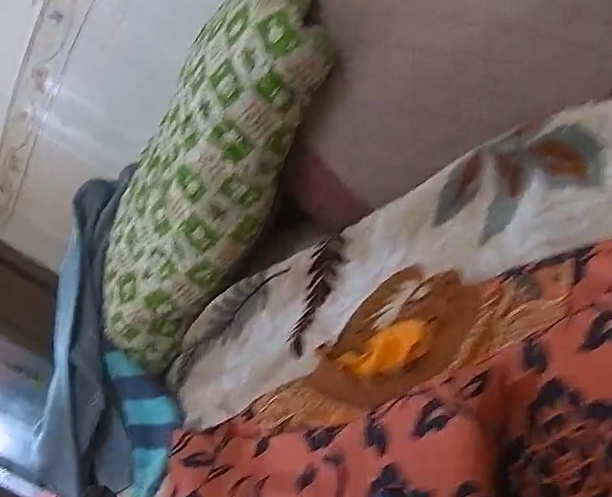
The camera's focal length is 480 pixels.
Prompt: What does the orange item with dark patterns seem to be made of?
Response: Fabric

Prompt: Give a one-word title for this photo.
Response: Textiles

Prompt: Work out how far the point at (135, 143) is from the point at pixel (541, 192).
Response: 85 centimeters

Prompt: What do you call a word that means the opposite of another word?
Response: An antonym

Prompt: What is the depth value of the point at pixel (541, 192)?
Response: 33 centimeters

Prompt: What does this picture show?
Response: It shows a tilted, slightly blurry view of patterned fabrics and a green-and-white cushion-like item beside a pale wall.

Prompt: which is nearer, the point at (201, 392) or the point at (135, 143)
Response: The point at (201, 392)

